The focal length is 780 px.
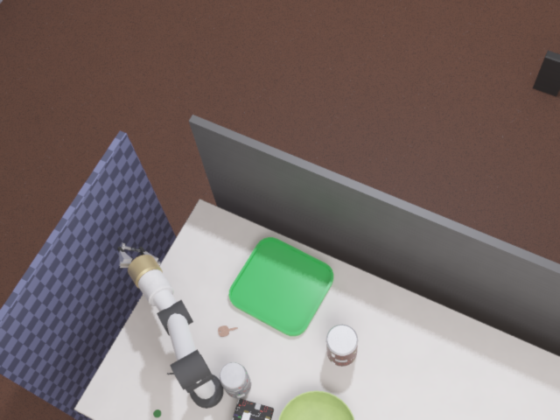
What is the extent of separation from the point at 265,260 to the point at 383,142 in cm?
109.1

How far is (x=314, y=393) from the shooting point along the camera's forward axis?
181.1 centimetres

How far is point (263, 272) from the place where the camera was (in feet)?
6.526

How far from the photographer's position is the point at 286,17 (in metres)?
3.214

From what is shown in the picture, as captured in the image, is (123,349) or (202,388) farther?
(123,349)

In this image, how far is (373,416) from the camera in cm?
182.0

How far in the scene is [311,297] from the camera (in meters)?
1.952

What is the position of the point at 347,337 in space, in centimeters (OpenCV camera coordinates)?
(15.6, 29.3, 179.2)

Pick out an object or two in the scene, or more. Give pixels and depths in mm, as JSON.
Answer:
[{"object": "jar", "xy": [235, 380], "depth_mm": 1773}]

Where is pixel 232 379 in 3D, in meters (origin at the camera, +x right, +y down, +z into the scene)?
(-0.109, 0.386, 1.774)

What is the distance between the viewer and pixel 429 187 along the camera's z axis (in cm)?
283.6

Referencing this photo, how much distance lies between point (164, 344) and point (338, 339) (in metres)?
0.445

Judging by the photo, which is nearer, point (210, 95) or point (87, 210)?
point (87, 210)

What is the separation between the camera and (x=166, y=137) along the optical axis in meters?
3.004

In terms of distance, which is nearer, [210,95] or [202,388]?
[202,388]

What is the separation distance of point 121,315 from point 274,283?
65.0 centimetres

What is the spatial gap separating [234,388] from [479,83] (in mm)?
1763

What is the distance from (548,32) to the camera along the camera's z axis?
3.091m
